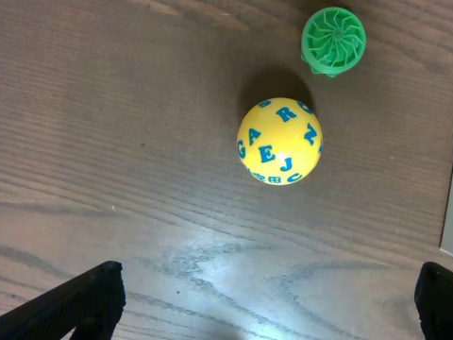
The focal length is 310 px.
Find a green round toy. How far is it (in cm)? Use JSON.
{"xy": [333, 38], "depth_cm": 24.2}
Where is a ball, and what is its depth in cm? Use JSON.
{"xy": [278, 143], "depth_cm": 20.8}
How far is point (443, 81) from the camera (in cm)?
27.4
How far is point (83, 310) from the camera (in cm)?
7.6
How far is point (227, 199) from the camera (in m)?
0.273
